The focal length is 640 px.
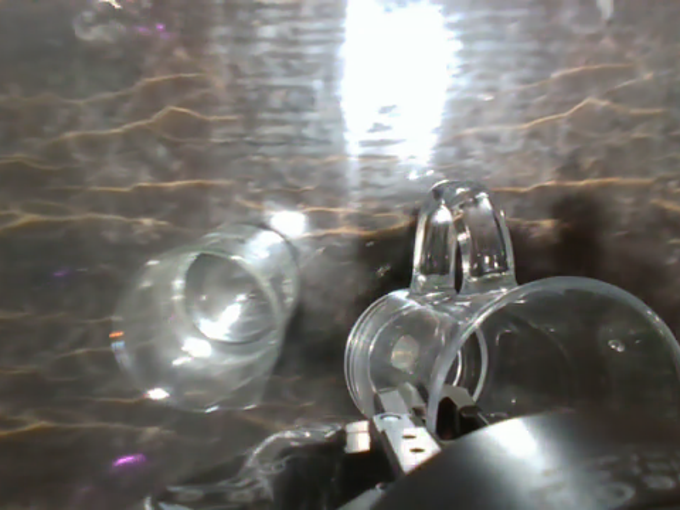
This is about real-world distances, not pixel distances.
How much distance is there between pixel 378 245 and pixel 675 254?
0.592 feet

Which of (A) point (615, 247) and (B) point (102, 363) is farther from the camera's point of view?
(B) point (102, 363)

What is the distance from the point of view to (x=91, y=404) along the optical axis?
0.445 m

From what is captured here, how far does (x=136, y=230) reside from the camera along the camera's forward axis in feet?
1.390

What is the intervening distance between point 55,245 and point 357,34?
0.243 metres

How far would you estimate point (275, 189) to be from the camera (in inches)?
16.29

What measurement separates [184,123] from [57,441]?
0.243 metres

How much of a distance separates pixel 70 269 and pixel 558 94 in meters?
0.335

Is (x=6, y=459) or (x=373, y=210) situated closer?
(x=373, y=210)

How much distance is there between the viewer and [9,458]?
455 mm

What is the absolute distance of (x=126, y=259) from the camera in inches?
16.82

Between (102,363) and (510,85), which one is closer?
(510,85)

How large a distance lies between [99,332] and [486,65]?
0.307 meters

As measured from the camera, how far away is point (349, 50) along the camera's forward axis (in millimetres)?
397

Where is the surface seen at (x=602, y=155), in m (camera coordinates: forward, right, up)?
(0.398, 0.159, 0.060)

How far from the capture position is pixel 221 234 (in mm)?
417

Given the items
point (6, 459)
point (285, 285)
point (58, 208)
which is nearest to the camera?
point (285, 285)

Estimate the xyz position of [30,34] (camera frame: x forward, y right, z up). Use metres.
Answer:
(0.409, -0.200, 0.142)

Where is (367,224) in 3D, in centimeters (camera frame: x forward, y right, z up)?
(41.4, 1.8, 2.0)

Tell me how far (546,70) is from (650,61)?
5.9cm

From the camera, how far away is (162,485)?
0.451 metres

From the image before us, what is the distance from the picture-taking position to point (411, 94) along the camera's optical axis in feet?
1.310

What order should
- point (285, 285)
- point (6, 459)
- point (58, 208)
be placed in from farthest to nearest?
point (6, 459)
point (58, 208)
point (285, 285)
